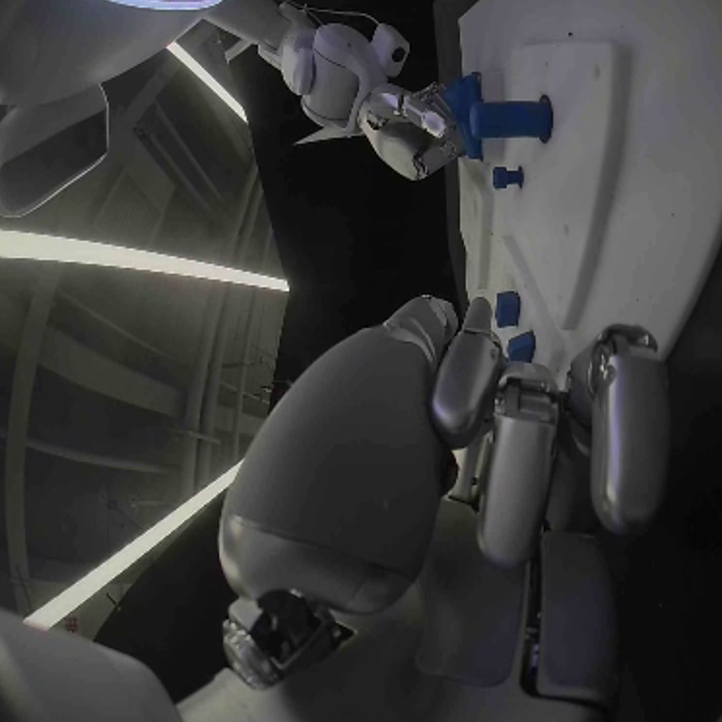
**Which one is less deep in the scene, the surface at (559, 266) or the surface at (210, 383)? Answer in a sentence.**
In the comparison between the surface at (559, 266) and the surface at (210, 383), the closer to the camera is the surface at (559, 266).

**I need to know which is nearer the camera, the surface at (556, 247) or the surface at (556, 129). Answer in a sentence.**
Of the surface at (556, 247) and the surface at (556, 129), the shallower in depth is the surface at (556, 129).

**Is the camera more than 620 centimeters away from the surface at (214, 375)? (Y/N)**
N

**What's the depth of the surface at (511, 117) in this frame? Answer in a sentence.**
Relative to the camera, the surface at (511, 117) sits at a depth of 9.3 centimeters.

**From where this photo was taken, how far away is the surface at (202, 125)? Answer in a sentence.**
Looking through the camera, the surface at (202, 125) is about 224.7 centimeters away.

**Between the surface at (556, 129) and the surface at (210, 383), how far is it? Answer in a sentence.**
The distance from the surface at (210, 383) to the surface at (556, 129) is 318.8 centimeters.

